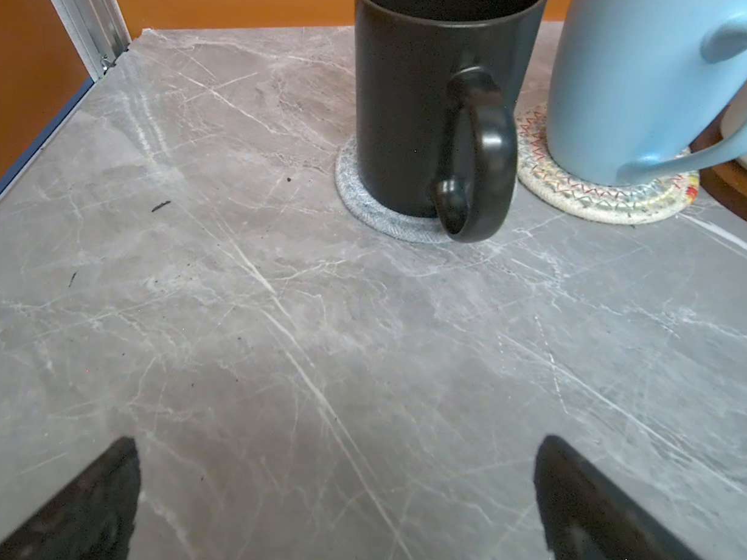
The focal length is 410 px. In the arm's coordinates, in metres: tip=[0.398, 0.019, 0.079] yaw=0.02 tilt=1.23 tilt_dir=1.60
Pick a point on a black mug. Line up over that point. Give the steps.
Black mug: pixel (426, 79)
Going straight down, the gripper lands at: (343, 527)
Offset right in the image ≈ 0.039 m
Offset up in the image ≈ 0.125 m
Image right, in the arm's axes = (cos(yaw), sin(yaw)) = (cos(0.02), sin(0.02)) = (1.000, 0.020)
Image up, in the arm's axes = (-sin(yaw), cos(yaw)) = (-0.020, 1.000)
Move = offset right × image right + offset up × image up = 0.039 × (1.000, 0.020) + 0.125 × (-0.020, 1.000) = (0.036, 0.126) m
New position = tip + move = (0.398, 0.019) + (0.036, 0.126) = (0.434, 0.145) m
Length of the move = √(0.036² + 0.126²) = 0.131 m
Already lined up (within 0.02 m)? 0.131 ≥ 0.02, so no
